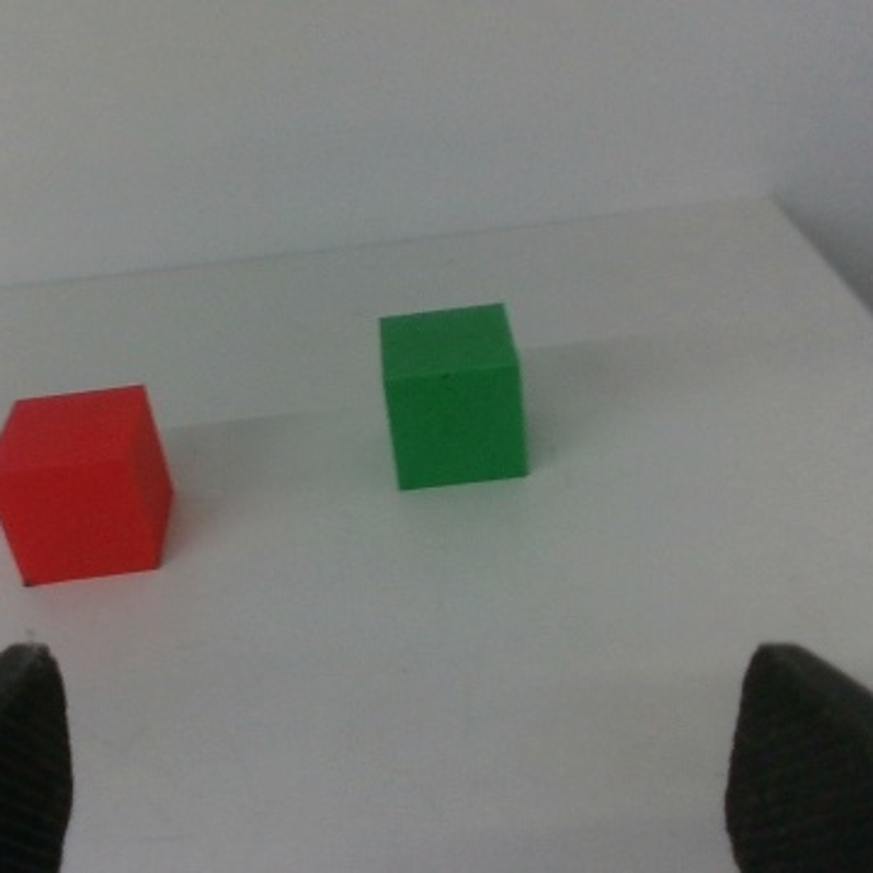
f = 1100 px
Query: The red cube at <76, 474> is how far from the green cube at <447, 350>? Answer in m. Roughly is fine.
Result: Just about 0.14 meters.
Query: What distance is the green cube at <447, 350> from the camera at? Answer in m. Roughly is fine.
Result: 0.40 meters or so.
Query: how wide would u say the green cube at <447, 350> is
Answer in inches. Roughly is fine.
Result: Something like 2 inches.
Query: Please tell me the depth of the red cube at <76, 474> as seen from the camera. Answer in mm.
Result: Roughly 371 millimeters.
